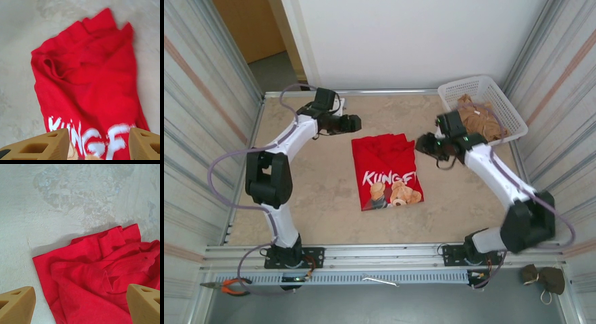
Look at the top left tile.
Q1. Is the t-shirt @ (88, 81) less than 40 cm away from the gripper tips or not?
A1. yes

